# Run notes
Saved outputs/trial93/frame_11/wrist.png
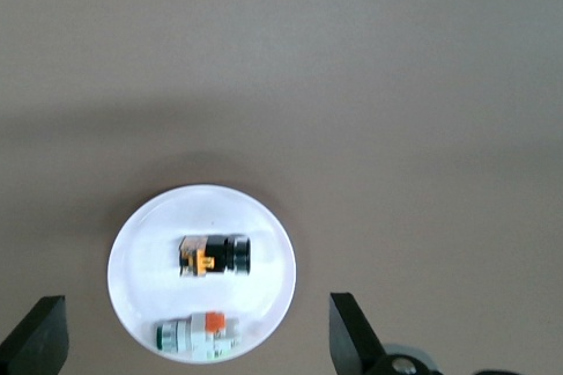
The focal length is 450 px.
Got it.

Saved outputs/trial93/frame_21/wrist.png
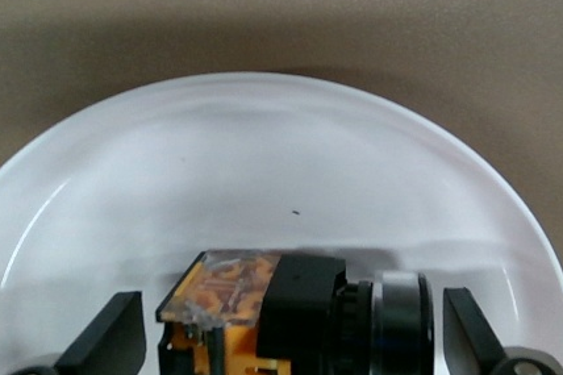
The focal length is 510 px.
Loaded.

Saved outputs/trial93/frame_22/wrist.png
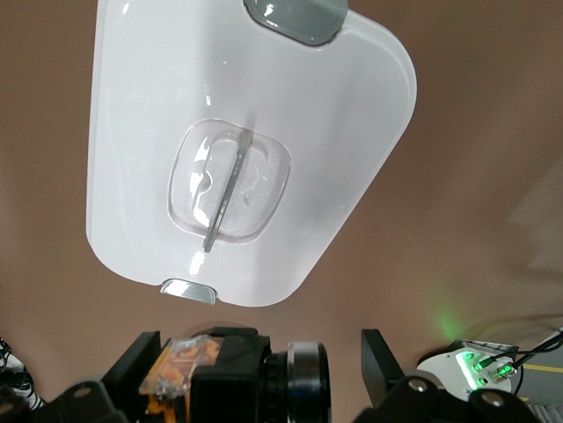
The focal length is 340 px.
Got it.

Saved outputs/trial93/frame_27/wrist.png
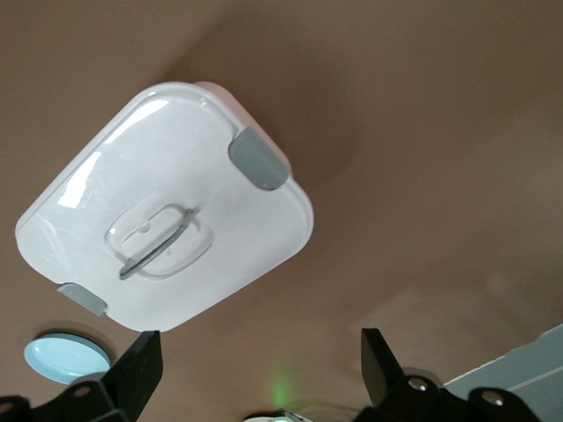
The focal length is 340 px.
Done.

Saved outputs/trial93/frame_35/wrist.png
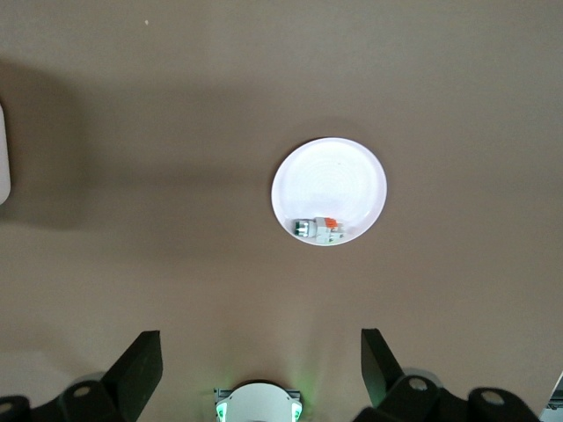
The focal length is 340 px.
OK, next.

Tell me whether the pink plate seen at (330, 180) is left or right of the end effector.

Right, I think.

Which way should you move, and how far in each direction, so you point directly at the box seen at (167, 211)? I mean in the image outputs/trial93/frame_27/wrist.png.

114 millimeters to the left and 36 millimeters up, roughly.

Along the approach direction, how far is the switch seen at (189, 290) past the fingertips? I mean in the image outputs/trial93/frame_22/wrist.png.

Roughly 220 millimeters ahead of the tips.

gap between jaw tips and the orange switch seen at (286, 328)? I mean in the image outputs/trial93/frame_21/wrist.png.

About 44 millimeters straight-line.

